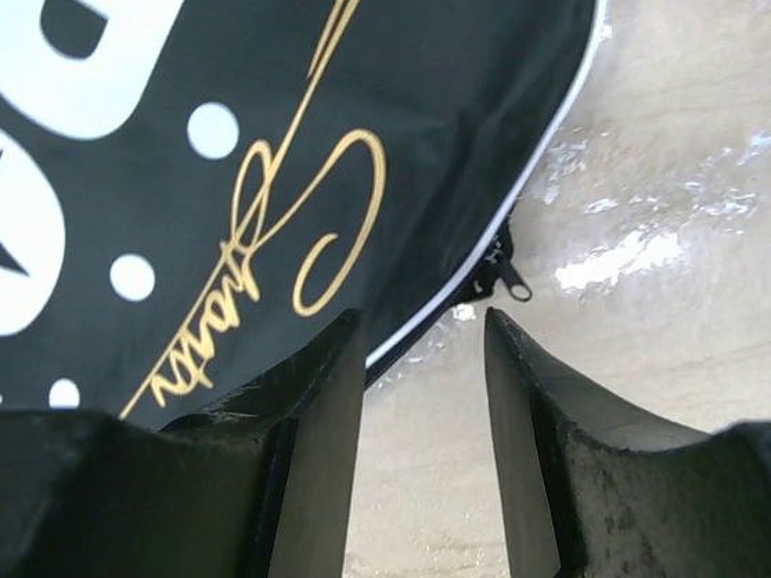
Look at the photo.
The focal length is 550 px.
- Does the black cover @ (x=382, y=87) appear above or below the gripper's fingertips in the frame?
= above
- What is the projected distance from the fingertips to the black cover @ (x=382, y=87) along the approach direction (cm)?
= 7.8
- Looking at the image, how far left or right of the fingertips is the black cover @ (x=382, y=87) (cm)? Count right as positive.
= -1.4
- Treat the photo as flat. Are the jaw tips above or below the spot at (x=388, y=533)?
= above
